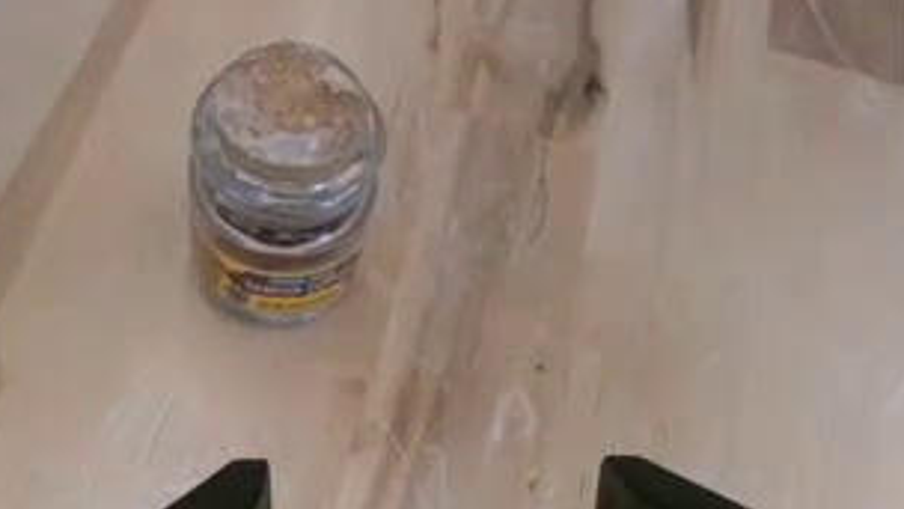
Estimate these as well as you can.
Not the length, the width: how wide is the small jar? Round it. The small jar has a width of 0.04 m.
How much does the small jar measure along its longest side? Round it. The actual length of the small jar is close to 0.06 m.
